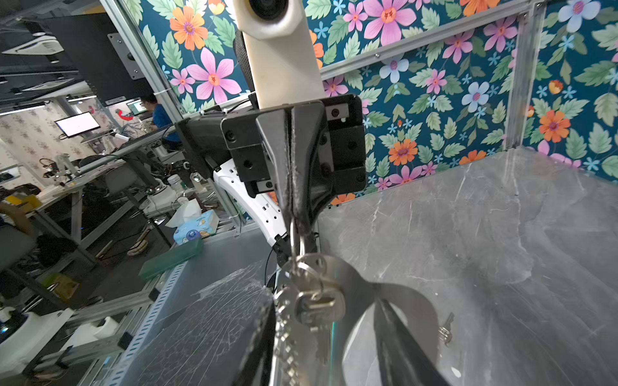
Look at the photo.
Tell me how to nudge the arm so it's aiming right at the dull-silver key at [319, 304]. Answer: In the wrist camera view, aligning the jaws with the dull-silver key at [319, 304] takes a move of 0.001 m to the left and 0.010 m up.
